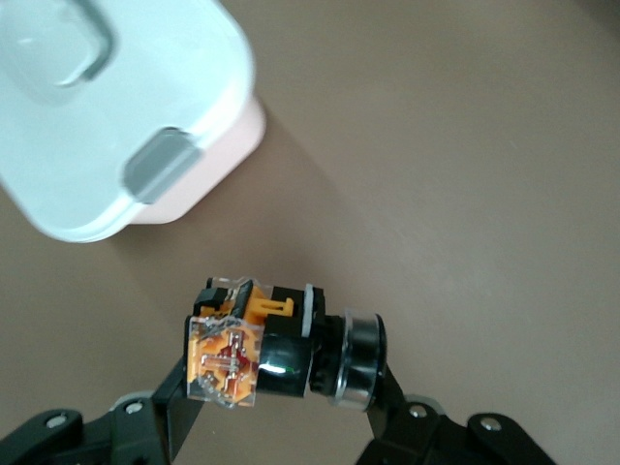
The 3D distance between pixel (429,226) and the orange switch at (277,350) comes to 329 mm.
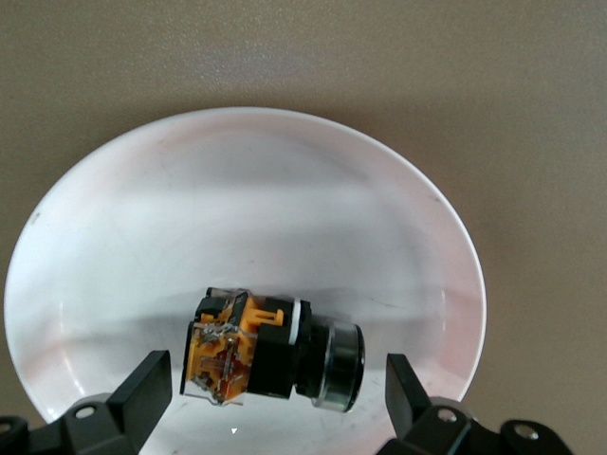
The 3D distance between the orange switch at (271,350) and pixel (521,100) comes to 131 mm.
